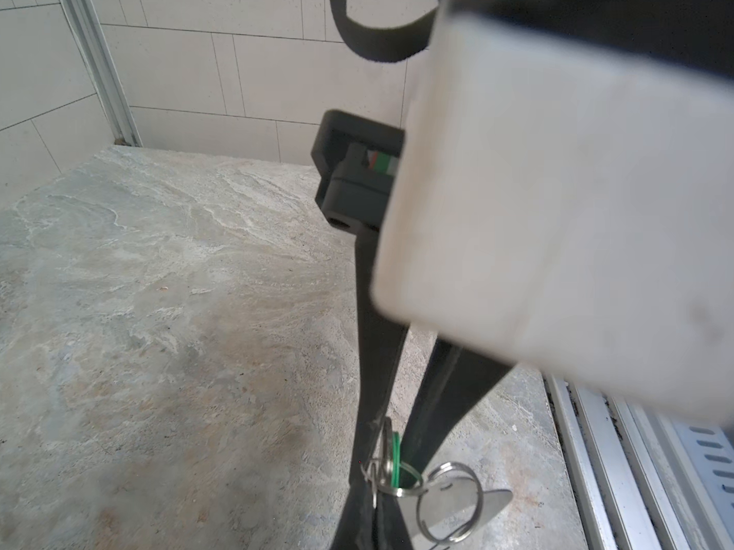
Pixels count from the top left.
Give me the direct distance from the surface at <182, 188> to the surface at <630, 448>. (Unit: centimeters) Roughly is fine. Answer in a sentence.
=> The distance from the surface at <182, 188> to the surface at <630, 448> is 64 cm.
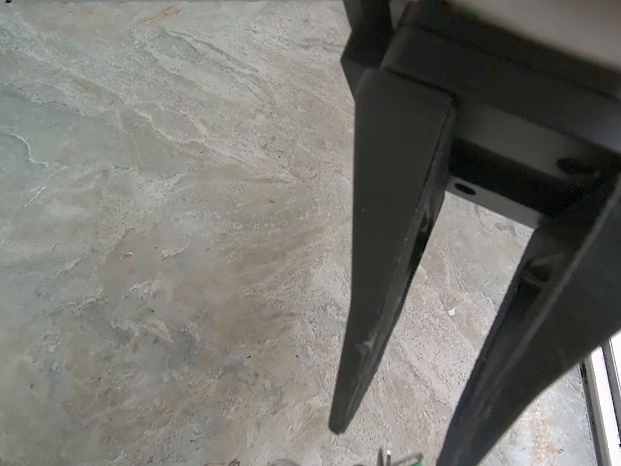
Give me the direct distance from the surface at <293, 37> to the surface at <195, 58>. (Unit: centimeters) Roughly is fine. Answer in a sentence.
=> The distance from the surface at <293, 37> to the surface at <195, 58> is 12 cm.
